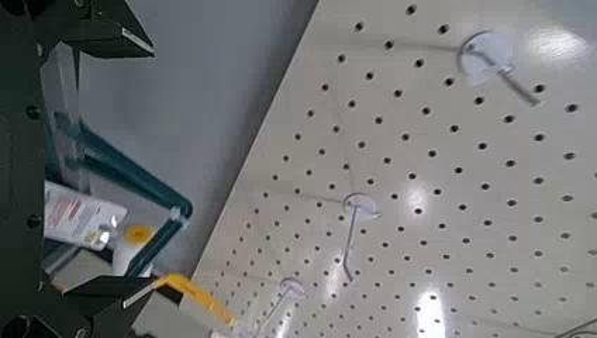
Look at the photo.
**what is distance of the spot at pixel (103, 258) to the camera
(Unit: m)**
approx. 0.533m

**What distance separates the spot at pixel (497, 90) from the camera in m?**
approx. 0.241m

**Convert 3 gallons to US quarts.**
3 US gallons is 12 US quarts.

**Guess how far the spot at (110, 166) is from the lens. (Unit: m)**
approx. 0.255m

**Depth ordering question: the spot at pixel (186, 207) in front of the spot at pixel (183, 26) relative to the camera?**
yes

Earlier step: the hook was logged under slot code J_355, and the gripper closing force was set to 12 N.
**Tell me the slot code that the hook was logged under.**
J_355

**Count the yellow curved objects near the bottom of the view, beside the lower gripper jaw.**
One

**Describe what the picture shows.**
A tilted view shows a pale perforated board with several hooks on round white bases, next to a grey surface, with dark gripper jaws, teal bars, a white labelled item and a yellow curved object on the left.

